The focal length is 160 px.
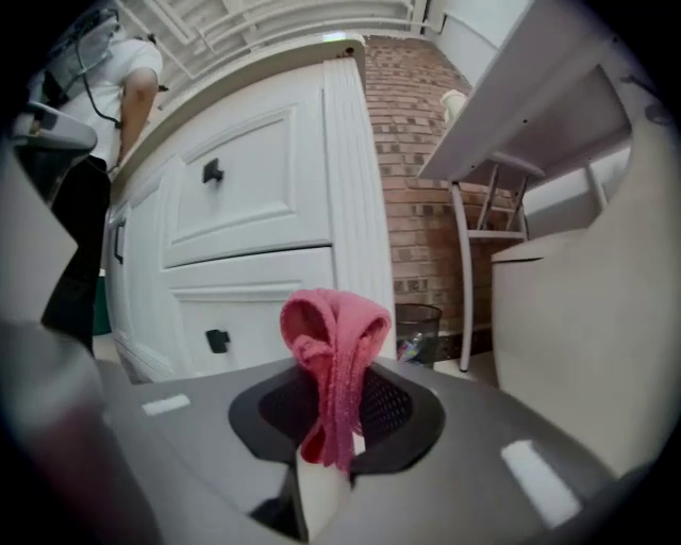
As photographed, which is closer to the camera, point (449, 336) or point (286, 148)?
point (286, 148)

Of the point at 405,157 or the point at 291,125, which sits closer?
the point at 291,125

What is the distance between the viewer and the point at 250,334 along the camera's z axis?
0.563 ft

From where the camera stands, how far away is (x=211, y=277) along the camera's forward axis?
6.67 inches

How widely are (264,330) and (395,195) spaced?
25.96 inches

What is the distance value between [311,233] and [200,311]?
0.648ft

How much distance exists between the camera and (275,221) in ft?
0.52

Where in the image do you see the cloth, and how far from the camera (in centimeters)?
(332, 352), 8.0 centimeters

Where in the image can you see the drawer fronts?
[250,193]

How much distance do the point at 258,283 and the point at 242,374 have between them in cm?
11.3

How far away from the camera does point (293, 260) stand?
15.6 cm

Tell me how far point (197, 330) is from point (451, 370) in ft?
2.58

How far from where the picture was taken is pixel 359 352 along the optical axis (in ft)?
0.27

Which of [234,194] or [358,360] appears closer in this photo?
[358,360]

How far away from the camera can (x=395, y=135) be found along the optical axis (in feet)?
1.96

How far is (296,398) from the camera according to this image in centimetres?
7.1

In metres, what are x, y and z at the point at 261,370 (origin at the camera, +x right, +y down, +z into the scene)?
(-0.041, 0.051, 0.070)

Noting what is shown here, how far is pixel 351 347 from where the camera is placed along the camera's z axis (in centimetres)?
8.0

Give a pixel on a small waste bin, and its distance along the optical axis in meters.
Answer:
(417,331), 0.395 meters

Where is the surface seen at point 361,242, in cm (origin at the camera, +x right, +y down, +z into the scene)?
(1.8, -2.7, 14.7)
